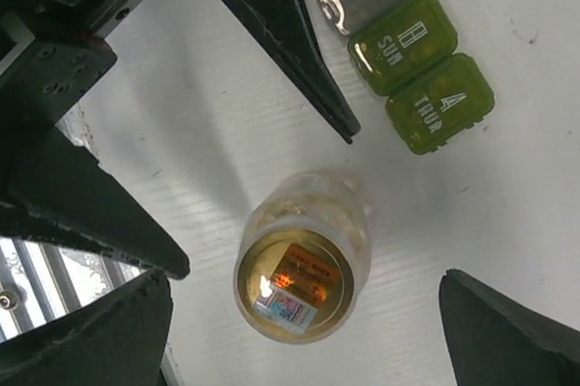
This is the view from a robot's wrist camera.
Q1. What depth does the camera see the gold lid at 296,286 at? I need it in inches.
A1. approx. 6.1 inches

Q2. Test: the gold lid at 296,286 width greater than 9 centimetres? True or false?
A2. false

